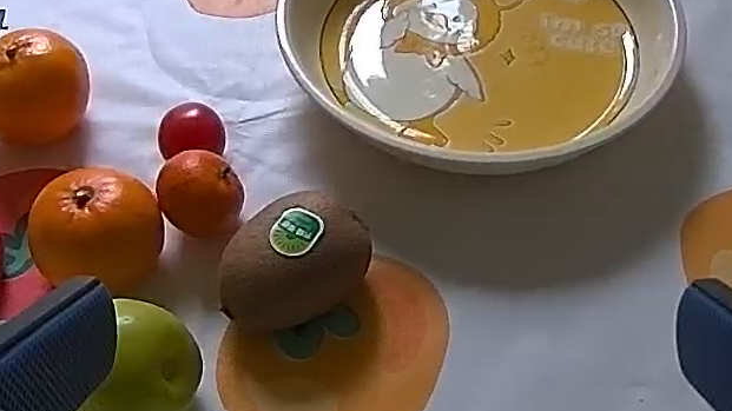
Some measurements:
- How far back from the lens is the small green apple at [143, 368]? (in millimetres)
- 290 millimetres
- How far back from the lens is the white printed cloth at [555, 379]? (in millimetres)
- 328 millimetres
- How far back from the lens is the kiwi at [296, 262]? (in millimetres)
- 330 millimetres
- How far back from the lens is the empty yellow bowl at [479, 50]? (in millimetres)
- 449 millimetres
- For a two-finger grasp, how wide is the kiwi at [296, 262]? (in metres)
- 0.064 metres
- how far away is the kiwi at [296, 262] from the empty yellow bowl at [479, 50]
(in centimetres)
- 16.7 centimetres
